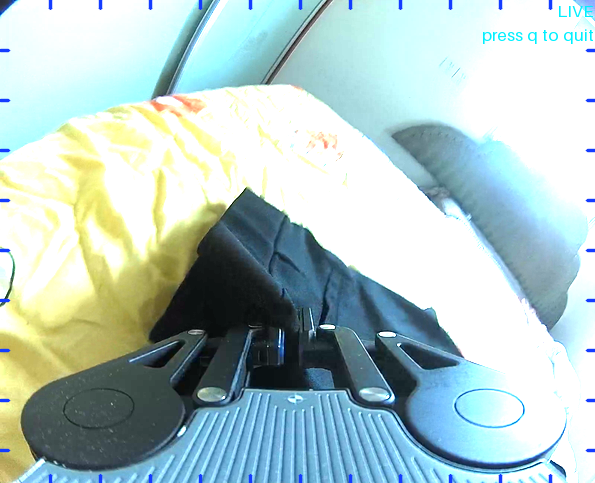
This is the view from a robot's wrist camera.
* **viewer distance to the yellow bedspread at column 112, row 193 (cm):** 15.7
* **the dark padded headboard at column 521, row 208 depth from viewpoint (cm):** 123.4
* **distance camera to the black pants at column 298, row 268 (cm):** 22.8
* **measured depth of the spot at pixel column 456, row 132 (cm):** 122.1
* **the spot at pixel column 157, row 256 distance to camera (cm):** 16.9
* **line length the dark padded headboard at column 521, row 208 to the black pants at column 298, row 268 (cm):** 170.7
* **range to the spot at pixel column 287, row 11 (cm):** 91.1
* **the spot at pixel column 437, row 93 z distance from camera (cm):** 116.3
